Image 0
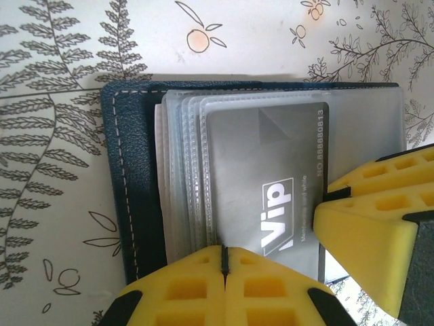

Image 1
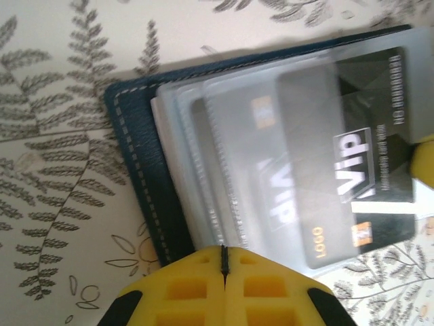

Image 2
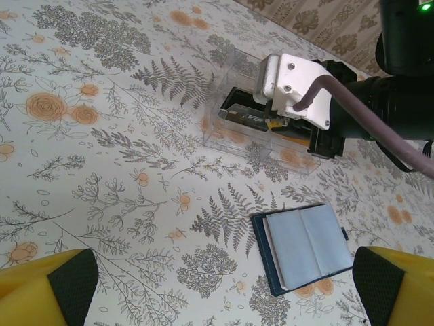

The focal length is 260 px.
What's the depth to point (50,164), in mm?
278 mm.
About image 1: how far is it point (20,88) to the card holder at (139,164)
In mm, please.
39 mm.
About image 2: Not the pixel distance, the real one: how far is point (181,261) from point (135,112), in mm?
200 mm.
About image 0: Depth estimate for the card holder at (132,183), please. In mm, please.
83 mm.
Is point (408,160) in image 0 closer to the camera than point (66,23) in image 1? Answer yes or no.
No.
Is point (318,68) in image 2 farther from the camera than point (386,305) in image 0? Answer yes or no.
Yes.
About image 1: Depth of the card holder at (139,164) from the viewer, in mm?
87 mm.
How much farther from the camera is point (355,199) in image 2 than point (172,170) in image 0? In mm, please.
401 mm.
